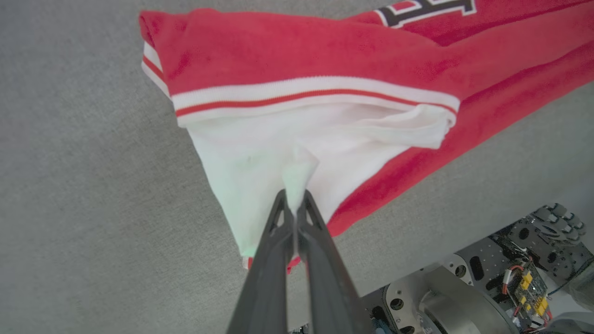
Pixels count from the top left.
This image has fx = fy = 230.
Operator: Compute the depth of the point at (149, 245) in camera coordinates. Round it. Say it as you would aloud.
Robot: Twenty centimetres
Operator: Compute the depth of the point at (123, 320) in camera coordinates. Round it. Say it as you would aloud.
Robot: Twenty-one centimetres
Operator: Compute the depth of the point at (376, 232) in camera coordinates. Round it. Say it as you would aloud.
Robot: Twenty-one centimetres
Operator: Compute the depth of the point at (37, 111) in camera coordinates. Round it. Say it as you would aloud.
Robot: Sixteen centimetres
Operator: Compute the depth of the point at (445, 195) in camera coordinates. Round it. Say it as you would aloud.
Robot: Twenty centimetres
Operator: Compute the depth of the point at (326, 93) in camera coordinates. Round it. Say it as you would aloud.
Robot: Fourteen centimetres
